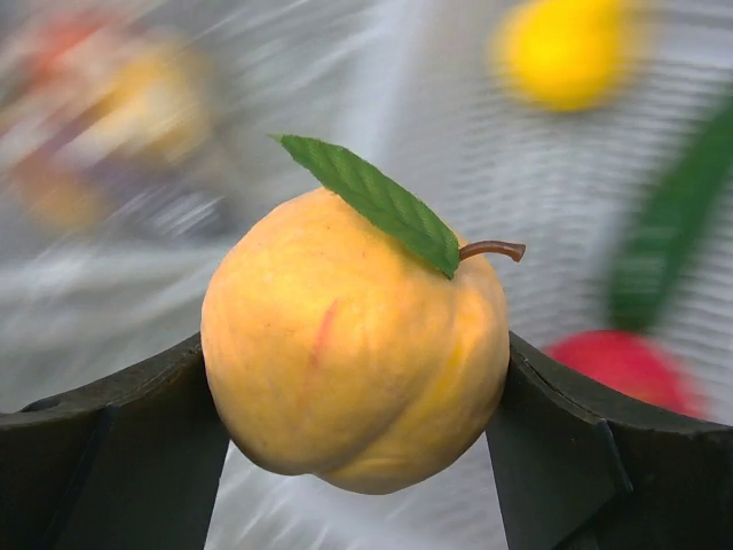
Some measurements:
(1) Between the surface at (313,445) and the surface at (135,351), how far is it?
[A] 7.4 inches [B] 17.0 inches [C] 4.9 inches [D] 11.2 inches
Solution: D
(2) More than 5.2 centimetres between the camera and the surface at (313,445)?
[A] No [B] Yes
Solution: B
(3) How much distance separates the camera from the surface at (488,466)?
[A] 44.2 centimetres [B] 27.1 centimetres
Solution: B
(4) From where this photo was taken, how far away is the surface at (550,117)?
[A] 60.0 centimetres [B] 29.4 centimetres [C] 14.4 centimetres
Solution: B
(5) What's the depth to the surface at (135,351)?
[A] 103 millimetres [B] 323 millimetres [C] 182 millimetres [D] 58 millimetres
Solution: B
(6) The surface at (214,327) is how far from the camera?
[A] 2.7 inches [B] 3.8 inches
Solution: B
